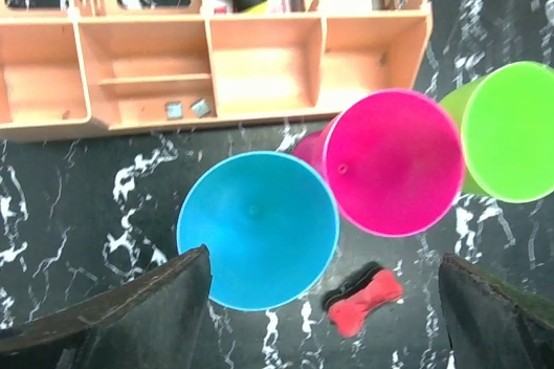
**Question:** If a tool sits on the left side of the green cup in the camera's view and pushes it sideways, will the green cup move away from the gripper?
**Answer:** Yes.

**Question:** Taking the green cup as zero, is the gripper's sideways error toward the camera's right or left?
**Answer:** Left.

**Question:** Pushing the rack located at (108, 67) from its left side in the image, would it travel toward the edge or the middle of the photo?
**Answer:** The middle.

